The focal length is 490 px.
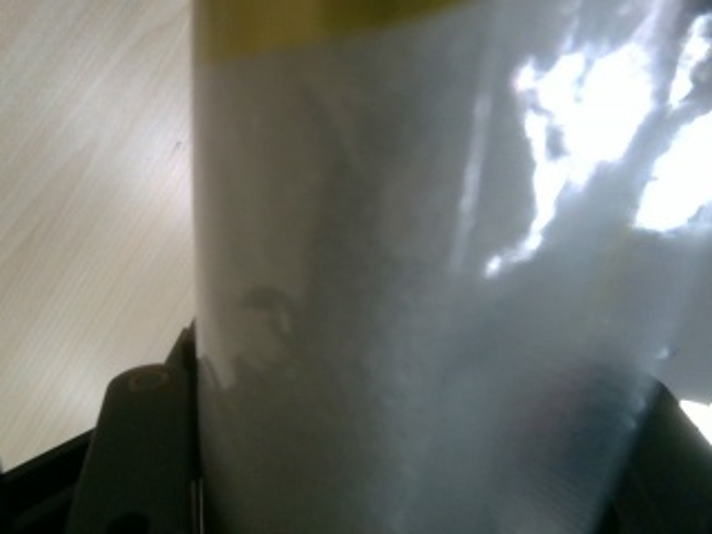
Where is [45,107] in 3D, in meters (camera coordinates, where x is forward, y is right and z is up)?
(0.192, -0.131, 0.067)

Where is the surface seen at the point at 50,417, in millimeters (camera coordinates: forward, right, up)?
(343, -231, -114)

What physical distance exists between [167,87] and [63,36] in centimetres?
8.5

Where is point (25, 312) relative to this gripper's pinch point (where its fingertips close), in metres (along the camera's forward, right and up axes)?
(0.138, -0.181, -0.019)

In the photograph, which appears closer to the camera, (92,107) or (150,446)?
(150,446)

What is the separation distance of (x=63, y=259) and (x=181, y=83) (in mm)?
122

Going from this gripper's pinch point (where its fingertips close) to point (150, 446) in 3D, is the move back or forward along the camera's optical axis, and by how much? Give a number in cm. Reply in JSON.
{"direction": "back", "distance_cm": 5.3}

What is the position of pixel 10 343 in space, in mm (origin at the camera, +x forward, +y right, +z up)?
(252, -193, -43)

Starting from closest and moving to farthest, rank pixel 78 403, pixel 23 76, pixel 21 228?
pixel 23 76, pixel 21 228, pixel 78 403

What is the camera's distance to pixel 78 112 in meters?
0.211

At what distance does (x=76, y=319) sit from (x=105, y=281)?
0.101 ft

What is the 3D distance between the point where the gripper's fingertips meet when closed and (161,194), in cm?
25.5

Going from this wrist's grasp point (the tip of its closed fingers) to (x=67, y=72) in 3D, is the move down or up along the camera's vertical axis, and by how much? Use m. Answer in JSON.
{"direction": "up", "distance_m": 0.089}

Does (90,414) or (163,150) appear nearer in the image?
(163,150)

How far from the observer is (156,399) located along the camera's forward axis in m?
0.070

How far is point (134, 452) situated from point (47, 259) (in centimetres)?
23.5

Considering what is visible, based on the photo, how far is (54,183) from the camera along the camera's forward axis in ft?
0.724

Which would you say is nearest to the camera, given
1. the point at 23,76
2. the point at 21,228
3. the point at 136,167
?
the point at 23,76

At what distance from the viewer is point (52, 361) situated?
0.304 metres

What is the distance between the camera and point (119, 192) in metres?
0.275

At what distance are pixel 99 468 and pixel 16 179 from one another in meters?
0.194

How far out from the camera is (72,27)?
0.184 meters

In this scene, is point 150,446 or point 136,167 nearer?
point 150,446

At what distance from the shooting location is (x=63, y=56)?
0.615ft

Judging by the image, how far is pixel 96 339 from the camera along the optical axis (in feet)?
1.140

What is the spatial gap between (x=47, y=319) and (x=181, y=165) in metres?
0.132

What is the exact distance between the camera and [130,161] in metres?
0.269
